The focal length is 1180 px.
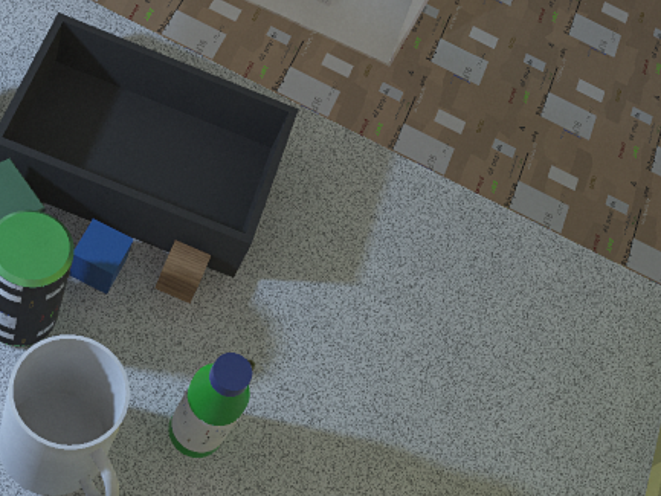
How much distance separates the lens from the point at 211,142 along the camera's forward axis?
1.117 metres

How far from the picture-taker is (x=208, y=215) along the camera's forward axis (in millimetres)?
1078

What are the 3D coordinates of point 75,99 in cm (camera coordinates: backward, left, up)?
(-109.3, 24.1, 14.0)

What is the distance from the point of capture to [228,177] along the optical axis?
1.104 meters

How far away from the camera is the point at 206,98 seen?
109.7 centimetres

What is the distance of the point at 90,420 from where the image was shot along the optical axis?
3.127 feet

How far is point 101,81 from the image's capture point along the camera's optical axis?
1111mm

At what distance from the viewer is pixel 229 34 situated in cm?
224.2

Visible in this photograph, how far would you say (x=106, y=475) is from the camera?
84.2 centimetres

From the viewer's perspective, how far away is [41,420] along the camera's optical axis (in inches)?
37.02
